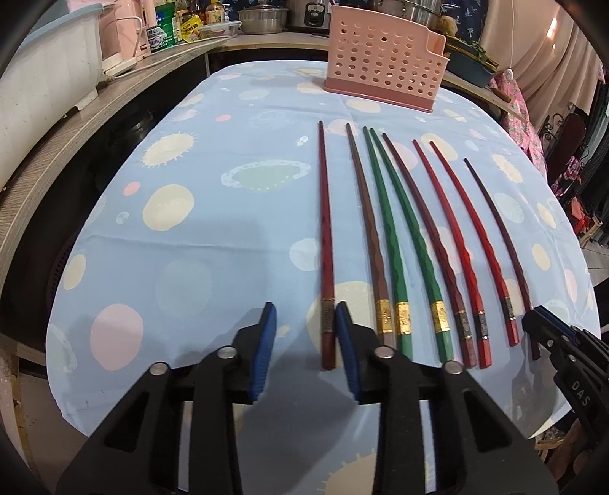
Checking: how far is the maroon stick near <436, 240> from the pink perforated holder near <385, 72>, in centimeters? About 27.1 centimeters
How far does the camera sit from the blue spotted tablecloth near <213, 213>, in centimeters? About 16.0 centimeters
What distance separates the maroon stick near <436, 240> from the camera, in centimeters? About 15.6 centimeters
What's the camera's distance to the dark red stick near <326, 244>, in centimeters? About 15.1 centimeters
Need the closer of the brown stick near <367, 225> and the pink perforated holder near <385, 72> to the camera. The brown stick
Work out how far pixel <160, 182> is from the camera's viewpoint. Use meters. About 0.177 meters
